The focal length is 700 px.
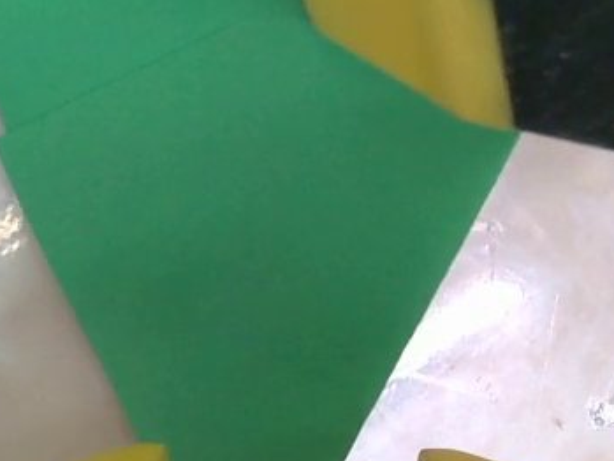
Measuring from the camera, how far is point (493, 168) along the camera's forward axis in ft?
0.405

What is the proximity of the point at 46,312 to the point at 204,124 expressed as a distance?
0.125 feet

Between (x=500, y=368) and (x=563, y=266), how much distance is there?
0.073 ft

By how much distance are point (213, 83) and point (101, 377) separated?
0.050 metres

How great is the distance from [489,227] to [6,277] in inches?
3.21

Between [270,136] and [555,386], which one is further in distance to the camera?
[555,386]

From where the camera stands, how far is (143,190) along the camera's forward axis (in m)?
0.107

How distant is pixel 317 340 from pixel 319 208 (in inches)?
0.89

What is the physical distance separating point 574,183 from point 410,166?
33 millimetres

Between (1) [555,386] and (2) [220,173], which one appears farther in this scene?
(1) [555,386]

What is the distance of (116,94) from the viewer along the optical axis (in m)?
0.104

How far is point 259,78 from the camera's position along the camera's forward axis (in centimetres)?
11.0

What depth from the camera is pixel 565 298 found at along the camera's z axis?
13.1 centimetres

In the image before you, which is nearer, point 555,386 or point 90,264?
point 90,264

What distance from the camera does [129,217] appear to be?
0.107 meters

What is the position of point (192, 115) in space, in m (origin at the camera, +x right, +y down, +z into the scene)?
(-0.018, -0.018, 0.108)

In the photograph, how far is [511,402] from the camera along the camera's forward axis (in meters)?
0.131

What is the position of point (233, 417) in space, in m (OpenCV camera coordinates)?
(-0.012, 0.031, 0.116)

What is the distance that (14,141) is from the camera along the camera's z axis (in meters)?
0.101

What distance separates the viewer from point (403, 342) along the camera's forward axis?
123 mm

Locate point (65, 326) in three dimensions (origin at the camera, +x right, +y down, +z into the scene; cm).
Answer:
(-3.8, 1.5, 10.7)
